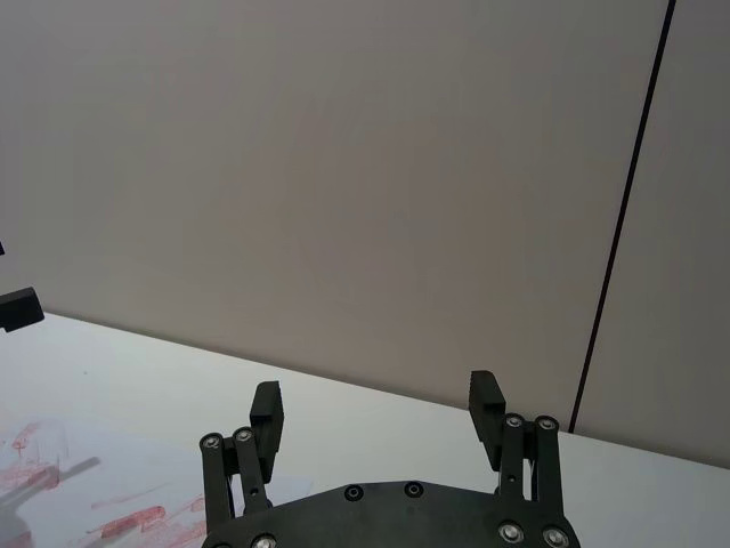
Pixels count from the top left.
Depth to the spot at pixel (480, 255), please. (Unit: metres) The camera is 0.395 m from the spot at pixel (480, 255).
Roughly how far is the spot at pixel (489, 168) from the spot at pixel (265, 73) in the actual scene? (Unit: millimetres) My estimate is 216 mm.
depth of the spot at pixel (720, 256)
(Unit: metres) About 0.326 m.
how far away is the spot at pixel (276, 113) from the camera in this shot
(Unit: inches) 16.3 in from the camera.
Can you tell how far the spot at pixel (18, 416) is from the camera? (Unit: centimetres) It's about 44.5 cm away.
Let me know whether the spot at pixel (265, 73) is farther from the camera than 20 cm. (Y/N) Y
